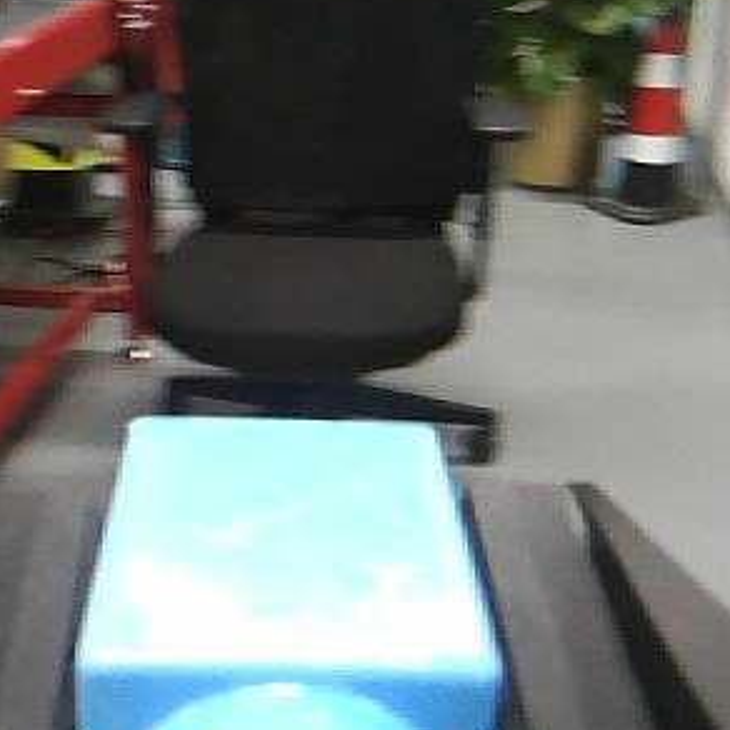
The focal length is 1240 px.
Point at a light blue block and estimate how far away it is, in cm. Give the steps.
Position in the image: (286, 556)
Opposite edges: (78, 650), (496, 650)
Apparent size = 496 - 78 = 418 px
Real size ~ 2.9 cm
Depth = focal length * real size / apparent size = 1240 * 2.9 / 418 = 8.6 cm
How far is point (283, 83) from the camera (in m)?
2.040
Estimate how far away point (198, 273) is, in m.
1.865
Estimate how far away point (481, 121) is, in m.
1.795
